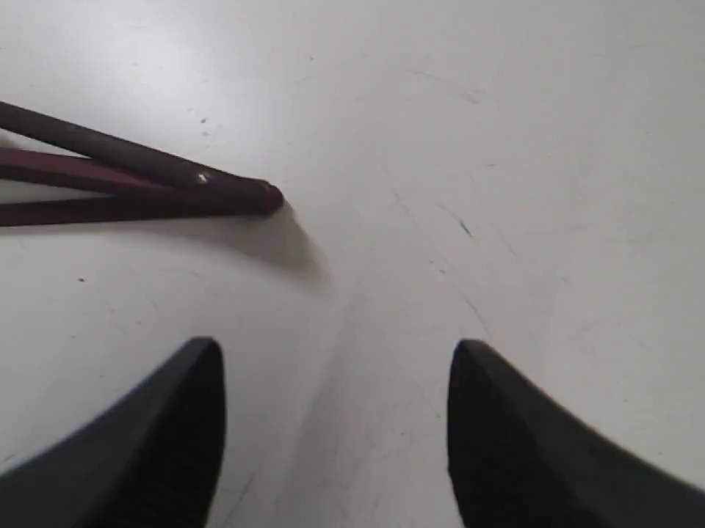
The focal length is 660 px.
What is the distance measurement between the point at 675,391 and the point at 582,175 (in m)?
0.086

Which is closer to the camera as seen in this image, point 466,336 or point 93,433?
point 93,433

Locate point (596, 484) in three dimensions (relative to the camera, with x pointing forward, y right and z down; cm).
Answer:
(7.2, 2.6, 2.3)

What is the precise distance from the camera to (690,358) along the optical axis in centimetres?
24.2

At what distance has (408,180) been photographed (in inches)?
10.45

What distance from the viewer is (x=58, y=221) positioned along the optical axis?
10.74 inches

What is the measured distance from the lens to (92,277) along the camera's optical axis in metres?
0.266

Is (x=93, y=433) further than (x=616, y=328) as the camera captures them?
No

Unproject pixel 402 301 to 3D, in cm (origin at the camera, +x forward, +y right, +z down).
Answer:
(25.4, 1.9, 1.4)

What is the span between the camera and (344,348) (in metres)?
0.251

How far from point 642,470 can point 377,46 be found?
234 millimetres

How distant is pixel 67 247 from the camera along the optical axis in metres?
0.270

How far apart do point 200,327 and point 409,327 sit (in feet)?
0.268

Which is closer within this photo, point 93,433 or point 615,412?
point 93,433

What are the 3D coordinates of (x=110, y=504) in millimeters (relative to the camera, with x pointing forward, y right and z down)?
(64, -24, 23)

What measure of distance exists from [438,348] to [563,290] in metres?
0.052

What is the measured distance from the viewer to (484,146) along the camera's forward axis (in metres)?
0.266

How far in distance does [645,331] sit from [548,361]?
0.037 m

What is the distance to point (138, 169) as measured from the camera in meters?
0.258

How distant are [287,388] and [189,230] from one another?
0.250 feet

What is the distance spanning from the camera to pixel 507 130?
267 millimetres
